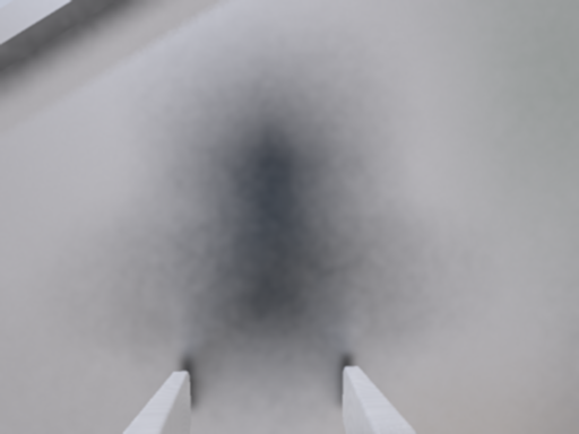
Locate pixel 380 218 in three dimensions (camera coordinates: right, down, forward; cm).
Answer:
(1.8, 0.0, 9.5)

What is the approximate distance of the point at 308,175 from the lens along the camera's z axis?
93mm

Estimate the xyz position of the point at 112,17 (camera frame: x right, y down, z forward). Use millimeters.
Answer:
(-32, -36, 87)

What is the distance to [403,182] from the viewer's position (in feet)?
0.307

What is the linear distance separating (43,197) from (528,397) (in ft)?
0.355

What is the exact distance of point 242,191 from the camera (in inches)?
3.65

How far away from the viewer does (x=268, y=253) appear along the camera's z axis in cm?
9.5

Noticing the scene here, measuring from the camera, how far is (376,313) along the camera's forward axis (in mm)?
98

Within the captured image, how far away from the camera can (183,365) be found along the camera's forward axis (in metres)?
0.098

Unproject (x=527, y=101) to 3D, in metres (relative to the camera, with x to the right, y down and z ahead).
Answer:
(0.046, -0.022, 0.092)

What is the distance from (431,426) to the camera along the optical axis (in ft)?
0.336

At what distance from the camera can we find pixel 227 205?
93 millimetres

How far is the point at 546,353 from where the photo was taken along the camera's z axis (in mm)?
101
